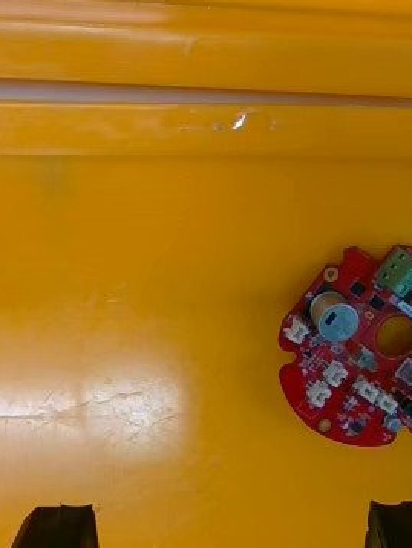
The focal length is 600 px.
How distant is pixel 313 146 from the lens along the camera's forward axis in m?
0.162

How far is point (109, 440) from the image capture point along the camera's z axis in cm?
28.5

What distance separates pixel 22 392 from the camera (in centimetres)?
27.4

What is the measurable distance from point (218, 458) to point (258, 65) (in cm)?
19.7

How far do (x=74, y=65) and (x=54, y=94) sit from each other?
12 millimetres

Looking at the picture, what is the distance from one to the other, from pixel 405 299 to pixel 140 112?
5.67 inches

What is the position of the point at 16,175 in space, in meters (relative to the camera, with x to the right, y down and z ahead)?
(-0.072, -0.038, 0.231)

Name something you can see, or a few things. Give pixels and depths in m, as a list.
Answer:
- yellow bin (54, 407): 0.277 m

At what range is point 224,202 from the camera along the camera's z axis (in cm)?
23.5

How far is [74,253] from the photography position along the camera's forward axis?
0.802 ft

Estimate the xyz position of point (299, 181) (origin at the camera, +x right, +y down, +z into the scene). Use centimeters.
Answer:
(3.6, -3.6, 23.2)

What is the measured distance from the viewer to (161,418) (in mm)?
280

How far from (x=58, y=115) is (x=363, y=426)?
0.186 m

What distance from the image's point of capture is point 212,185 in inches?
9.15

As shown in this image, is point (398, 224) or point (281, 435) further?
point (281, 435)

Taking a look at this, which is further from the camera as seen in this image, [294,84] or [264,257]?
[264,257]

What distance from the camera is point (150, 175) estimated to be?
23.1 centimetres

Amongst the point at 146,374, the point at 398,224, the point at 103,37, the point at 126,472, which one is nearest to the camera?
the point at 103,37
